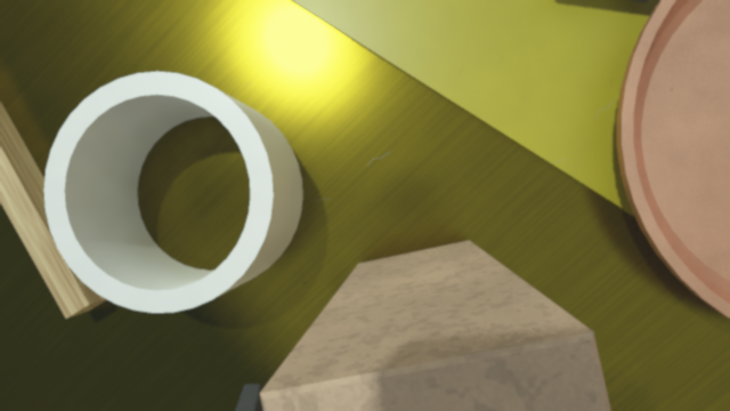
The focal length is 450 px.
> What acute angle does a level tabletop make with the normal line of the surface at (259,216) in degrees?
90°.
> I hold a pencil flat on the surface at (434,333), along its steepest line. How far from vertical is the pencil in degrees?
0°.
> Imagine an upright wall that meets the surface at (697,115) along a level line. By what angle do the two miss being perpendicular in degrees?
0°.
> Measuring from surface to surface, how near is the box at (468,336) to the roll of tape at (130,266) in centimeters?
3 cm.
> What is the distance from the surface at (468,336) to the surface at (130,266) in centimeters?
17 cm.
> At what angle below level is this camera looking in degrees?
84°.
